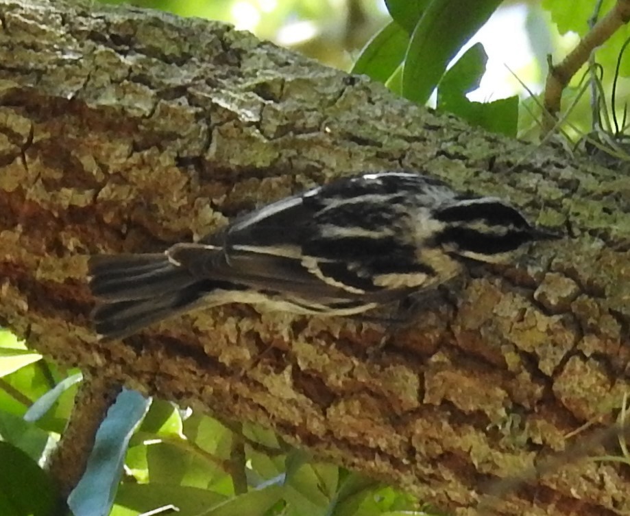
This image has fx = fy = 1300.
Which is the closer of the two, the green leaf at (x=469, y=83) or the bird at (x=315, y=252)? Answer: The bird.
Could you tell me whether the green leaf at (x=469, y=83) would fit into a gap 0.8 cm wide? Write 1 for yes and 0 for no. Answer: 0
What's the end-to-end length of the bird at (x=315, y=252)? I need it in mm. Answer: 117 mm.
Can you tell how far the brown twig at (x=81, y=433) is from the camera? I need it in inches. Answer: 14.6 in.
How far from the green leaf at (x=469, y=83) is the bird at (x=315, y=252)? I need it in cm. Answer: 9.1 cm.
